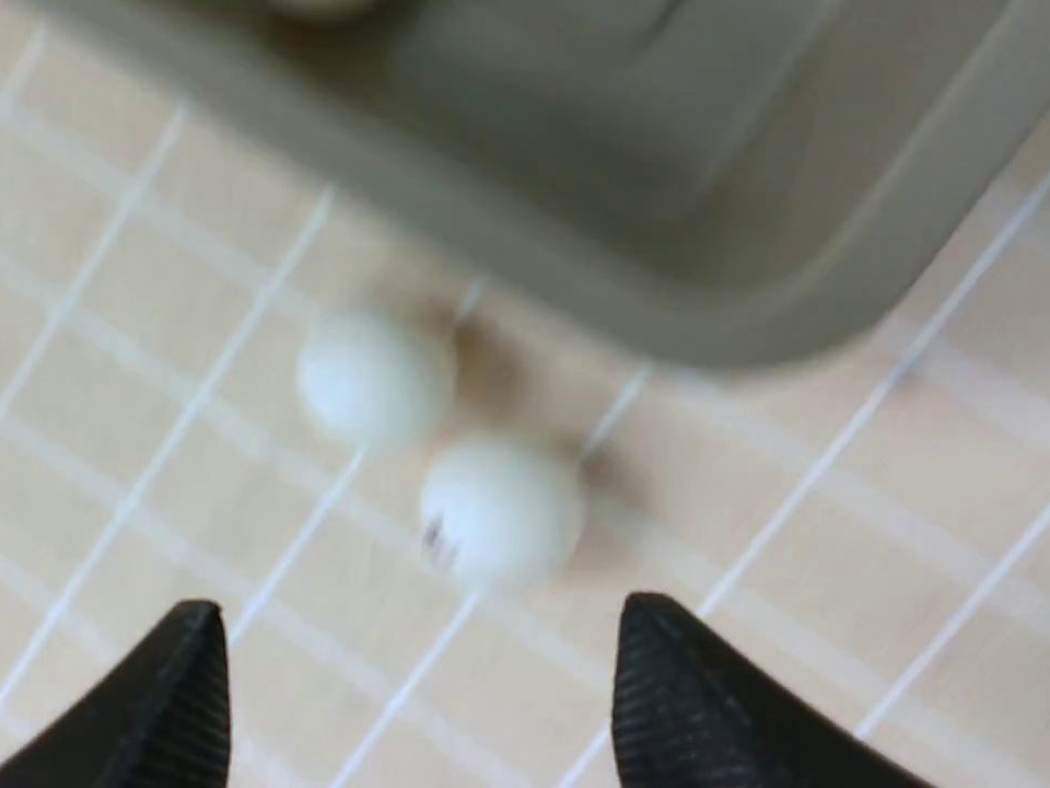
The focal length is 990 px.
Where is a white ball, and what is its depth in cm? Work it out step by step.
Position in the image: (501, 490)
Edges: (421, 502), (582, 523)
Apparent span = sqrt((582 - 421)^2 + (523 - 502)^2) = 162 px
True span: about 3.8 cm
Depth = focal length * true span / apparent span = 990 * 3.8 / 162 = 23.2 cm
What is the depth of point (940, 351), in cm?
23.6
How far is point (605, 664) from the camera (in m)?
0.259
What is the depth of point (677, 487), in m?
0.251
